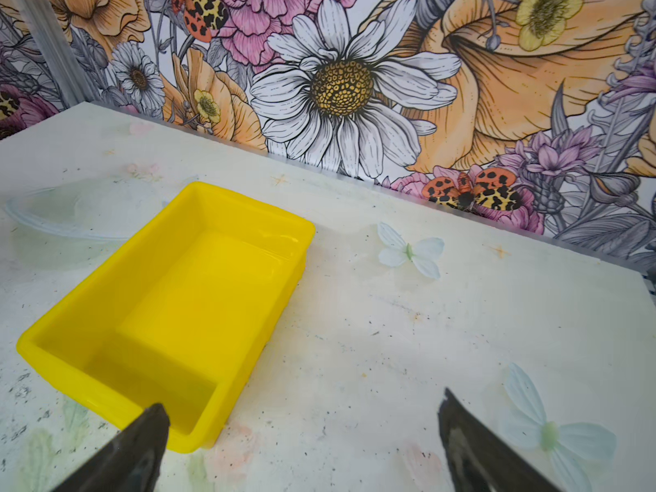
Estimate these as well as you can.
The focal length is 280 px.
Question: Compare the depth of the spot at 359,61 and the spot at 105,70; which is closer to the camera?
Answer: The spot at 359,61

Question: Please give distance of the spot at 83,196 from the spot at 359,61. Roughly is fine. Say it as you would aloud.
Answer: Nineteen inches

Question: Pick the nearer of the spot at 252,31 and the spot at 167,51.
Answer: The spot at 252,31

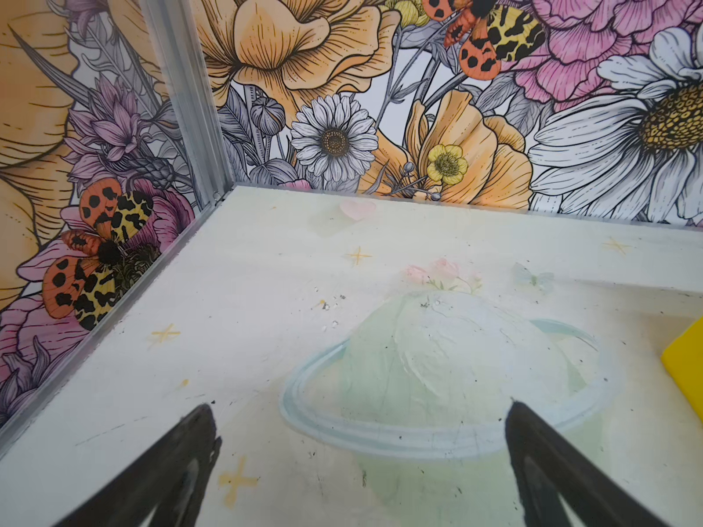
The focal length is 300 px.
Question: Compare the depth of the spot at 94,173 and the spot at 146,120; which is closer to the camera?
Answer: The spot at 94,173

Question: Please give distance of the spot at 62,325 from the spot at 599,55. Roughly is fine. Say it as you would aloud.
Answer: Twenty-five inches

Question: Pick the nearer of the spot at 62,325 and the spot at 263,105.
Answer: The spot at 62,325

